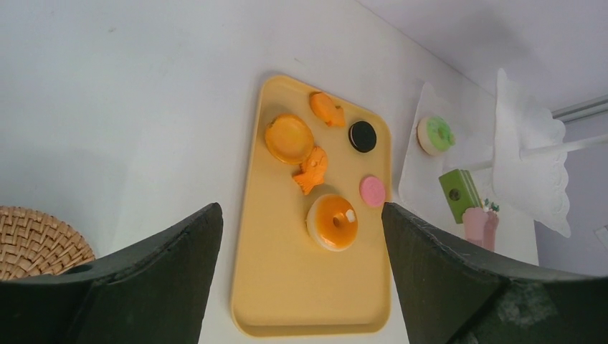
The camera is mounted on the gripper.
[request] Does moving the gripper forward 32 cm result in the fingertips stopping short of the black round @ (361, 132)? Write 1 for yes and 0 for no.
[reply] 0
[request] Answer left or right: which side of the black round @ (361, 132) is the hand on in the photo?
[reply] left
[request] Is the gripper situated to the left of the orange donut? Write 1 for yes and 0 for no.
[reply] 1
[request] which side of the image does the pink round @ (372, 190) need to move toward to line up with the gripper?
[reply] left
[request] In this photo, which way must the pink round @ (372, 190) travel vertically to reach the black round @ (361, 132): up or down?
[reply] up
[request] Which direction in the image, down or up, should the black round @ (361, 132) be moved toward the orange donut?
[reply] down
